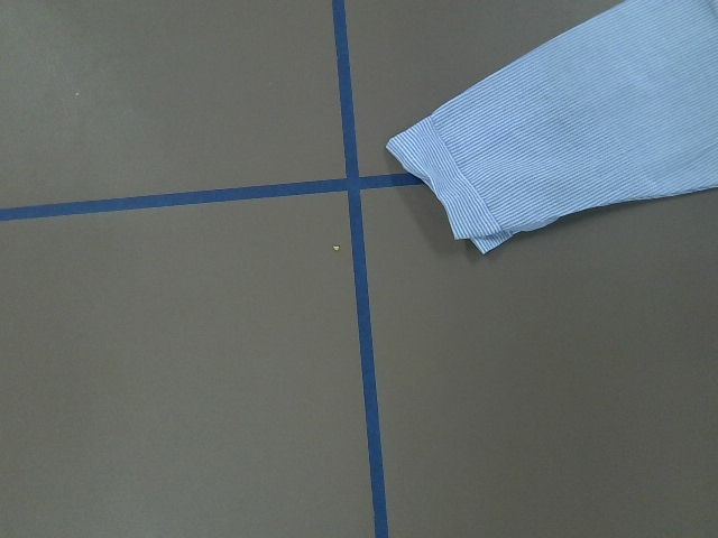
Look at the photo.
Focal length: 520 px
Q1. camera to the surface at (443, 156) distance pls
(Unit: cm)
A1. ~40.6 cm

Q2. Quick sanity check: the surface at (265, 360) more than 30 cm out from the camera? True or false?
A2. true

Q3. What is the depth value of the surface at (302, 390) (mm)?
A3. ~403 mm

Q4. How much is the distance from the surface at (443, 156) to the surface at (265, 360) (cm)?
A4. ~21.1 cm

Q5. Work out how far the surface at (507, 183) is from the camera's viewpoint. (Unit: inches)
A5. ~15.8 in

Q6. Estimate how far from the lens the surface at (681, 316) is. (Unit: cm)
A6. ~39.7 cm

